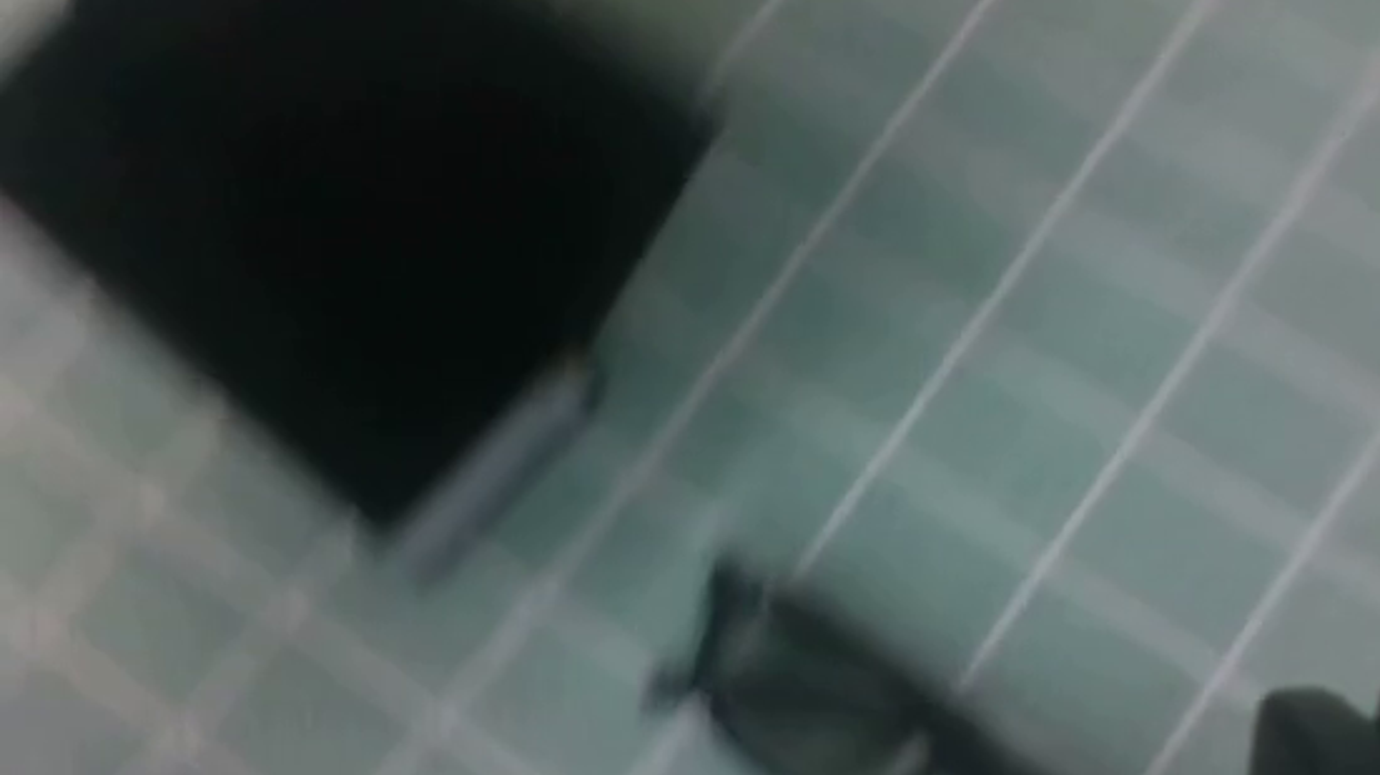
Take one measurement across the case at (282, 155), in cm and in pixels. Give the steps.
True span ≈ 16.2 cm
Opposite edges: (62, 18), (592, 348)
Span in pixels = √((592 - 62)² + (348 - 18)²) = 624 px
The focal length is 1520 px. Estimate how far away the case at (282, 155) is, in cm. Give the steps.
Distance = focal length × true span / span in pixels = 1520 × 16.2 / 624 = 39.5 cm
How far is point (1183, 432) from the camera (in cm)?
38.9
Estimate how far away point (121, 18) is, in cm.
38.5
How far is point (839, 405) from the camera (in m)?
0.396
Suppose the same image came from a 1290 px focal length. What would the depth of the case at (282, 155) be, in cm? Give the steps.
Distance = focal length × true span / span in pixels = 1290 × 16.2 / 624 = 33.5 cm
